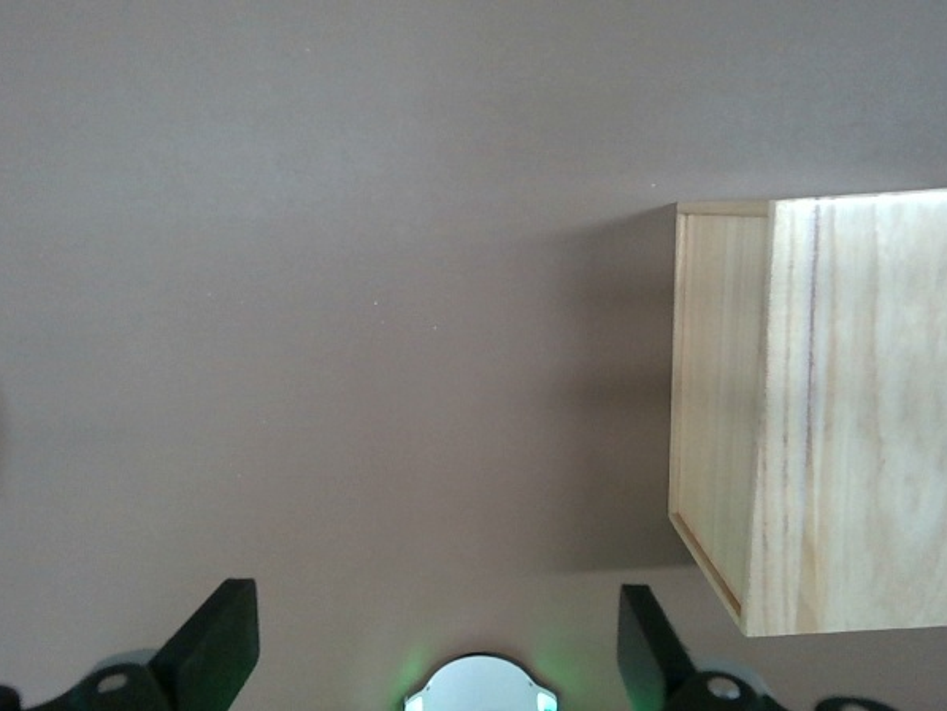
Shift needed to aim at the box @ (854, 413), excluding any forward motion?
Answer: Translate 11.2 inches right and 0.7 inches up.
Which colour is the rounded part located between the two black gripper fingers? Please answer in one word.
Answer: White
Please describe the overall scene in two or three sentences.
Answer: The photo shows a plain greyish-brown surface with a pale wooden box-like object at the right, which casts a shadow to its left. Black gripper parts enter from the bottom edge, and a rounded white part with a greenish glow beside it is visible between them.
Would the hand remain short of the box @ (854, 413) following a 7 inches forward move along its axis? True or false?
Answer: true
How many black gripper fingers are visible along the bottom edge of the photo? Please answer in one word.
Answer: Two
